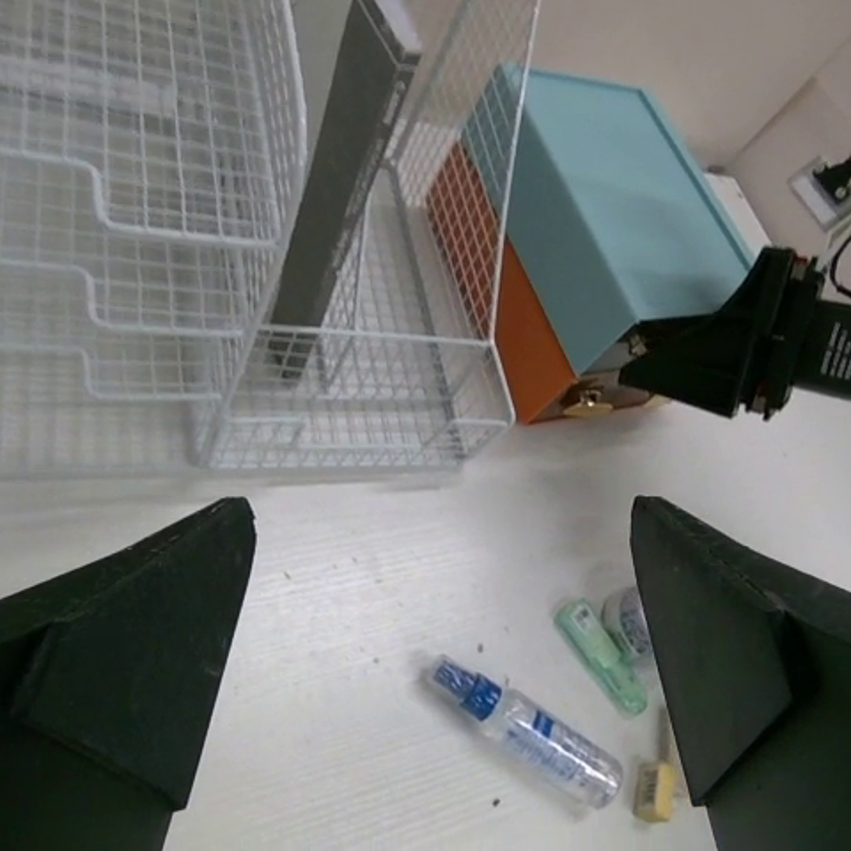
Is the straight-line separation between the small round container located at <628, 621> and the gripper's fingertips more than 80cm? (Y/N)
N

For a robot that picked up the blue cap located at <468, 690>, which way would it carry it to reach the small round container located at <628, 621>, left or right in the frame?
right

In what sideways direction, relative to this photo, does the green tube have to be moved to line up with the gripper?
left

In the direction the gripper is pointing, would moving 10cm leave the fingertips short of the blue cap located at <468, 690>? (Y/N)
N

